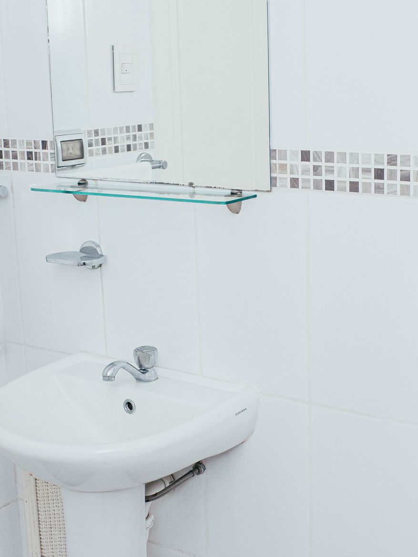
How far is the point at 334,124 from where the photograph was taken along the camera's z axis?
1593 millimetres

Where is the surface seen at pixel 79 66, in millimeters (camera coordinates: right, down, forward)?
(-286, -471, 1912)

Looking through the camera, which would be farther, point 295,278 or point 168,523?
point 168,523

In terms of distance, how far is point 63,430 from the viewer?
1904 millimetres

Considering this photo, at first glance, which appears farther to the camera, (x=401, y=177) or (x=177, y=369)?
(x=177, y=369)

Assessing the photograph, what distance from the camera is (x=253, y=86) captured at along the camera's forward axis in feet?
5.43

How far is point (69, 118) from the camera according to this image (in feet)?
6.44

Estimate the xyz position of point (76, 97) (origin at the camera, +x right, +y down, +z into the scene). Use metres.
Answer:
(-0.30, -0.41, 1.94)

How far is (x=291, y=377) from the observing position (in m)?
1.77

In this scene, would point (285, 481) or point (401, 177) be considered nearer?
point (401, 177)

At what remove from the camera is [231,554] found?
76.9 inches

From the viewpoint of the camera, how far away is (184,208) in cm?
183

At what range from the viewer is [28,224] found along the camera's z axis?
2120 millimetres

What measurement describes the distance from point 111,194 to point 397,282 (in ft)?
2.06

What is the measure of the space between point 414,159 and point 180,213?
1.76 feet

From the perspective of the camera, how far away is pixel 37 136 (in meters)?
2.04

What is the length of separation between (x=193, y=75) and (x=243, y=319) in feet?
1.68

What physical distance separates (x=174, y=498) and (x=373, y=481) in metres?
0.51

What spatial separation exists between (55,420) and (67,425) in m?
0.03

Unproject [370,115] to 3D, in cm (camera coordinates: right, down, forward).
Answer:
(30, -30, 155)

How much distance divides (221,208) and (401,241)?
0.39 metres
